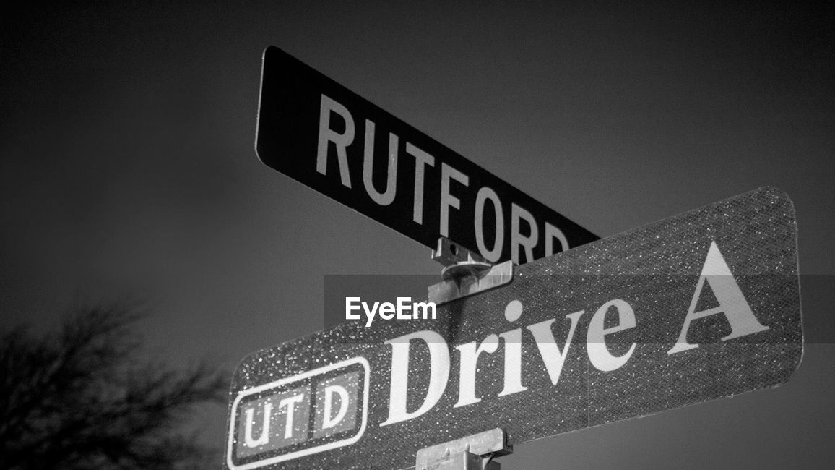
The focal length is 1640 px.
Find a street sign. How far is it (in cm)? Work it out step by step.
Pixel: (531, 355)
Endpoints: (227, 442), (795, 271)
Span in the image = √((795 − 227)² + (442 − 271)²) = 593 px
Real span ≈ 72.0 cm
Distance = focal length × real span / span in the image = 1640 × 72.0 / 593 = 199.1 cm
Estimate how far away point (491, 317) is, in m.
2.056
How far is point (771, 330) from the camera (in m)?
1.820
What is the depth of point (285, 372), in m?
2.256
